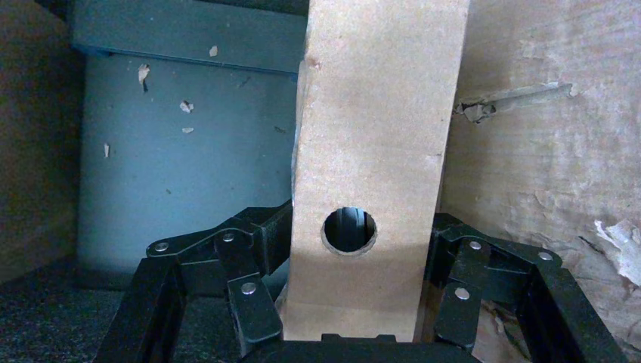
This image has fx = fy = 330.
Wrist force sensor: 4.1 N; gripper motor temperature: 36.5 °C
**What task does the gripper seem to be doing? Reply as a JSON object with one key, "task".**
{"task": "picking up or placing a cardboard box"}

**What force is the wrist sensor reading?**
4.1 N

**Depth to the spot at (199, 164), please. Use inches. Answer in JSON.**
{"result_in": 10.0}

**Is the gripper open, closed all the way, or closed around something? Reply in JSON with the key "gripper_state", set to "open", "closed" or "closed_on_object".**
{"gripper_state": "closed_on_object"}

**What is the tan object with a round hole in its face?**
A cardboard box

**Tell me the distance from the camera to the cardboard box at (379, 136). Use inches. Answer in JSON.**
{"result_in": 4.6}

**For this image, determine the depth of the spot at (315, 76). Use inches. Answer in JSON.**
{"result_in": 4.6}

